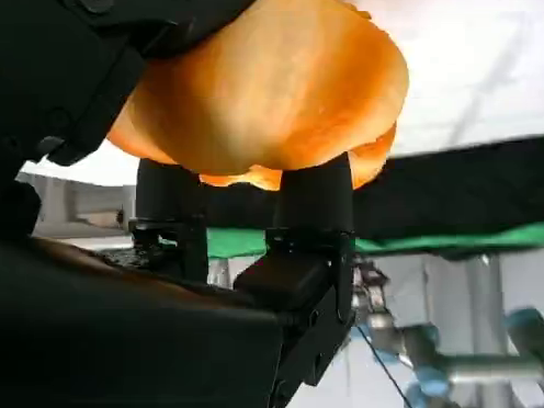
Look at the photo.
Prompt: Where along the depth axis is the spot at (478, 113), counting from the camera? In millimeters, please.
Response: It's about 333 millimeters away.

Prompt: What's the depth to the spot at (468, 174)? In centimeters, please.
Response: 74.0 centimeters, roughly.

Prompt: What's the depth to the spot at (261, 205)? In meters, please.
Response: It's 0.812 meters away.

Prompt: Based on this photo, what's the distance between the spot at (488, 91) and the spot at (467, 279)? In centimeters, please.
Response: I get 143.2 centimeters.

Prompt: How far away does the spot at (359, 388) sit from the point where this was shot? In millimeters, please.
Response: About 1958 millimeters from the camera.

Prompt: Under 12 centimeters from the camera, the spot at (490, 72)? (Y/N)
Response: N.

